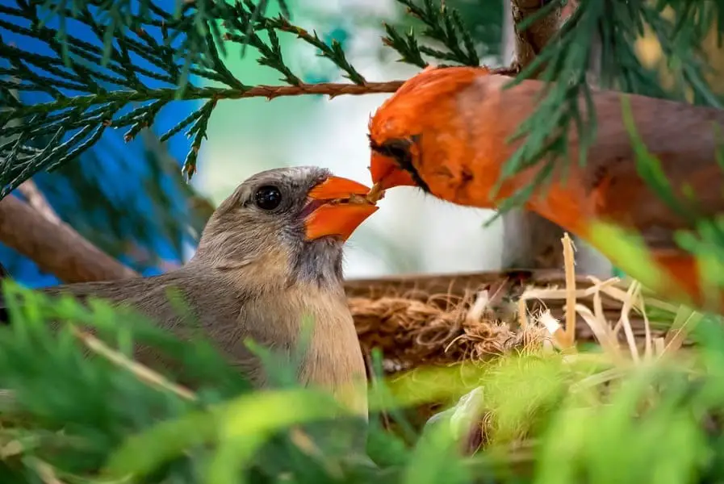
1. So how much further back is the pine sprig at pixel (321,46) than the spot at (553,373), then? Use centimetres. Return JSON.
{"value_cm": 7.8}
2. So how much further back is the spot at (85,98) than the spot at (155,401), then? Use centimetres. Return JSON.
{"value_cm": 8.7}
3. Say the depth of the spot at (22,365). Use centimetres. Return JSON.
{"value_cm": 15.7}
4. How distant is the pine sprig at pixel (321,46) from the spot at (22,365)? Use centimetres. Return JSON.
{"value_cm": 12.2}
